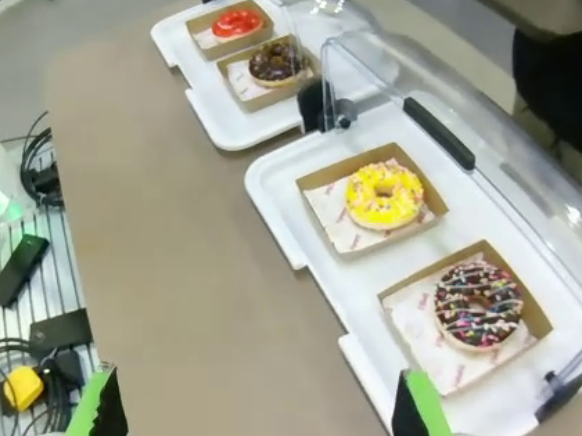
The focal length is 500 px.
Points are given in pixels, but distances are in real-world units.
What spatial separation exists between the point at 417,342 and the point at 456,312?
0.179ft

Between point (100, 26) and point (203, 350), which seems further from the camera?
point (100, 26)

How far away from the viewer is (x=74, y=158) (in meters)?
0.776

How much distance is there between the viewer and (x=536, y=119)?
88.5 centimetres

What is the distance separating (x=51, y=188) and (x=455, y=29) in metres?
2.067

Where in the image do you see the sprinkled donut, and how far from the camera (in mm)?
[478, 303], 478 mm

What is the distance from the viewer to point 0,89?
2.649 meters

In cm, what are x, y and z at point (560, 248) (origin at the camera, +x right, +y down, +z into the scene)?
(20.4, 2.0, 34.0)

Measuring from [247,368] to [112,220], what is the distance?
306 mm

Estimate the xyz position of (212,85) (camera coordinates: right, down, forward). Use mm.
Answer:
(-128, -225, 818)

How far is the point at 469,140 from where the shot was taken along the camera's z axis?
16.21 inches

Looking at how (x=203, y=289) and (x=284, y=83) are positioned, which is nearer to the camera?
(x=203, y=289)

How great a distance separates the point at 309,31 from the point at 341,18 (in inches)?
1.70

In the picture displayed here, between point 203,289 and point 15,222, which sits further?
point 15,222

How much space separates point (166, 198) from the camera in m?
0.685

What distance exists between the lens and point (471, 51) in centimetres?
216.3

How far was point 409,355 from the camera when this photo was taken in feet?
1.597

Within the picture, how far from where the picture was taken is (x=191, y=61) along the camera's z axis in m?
0.867
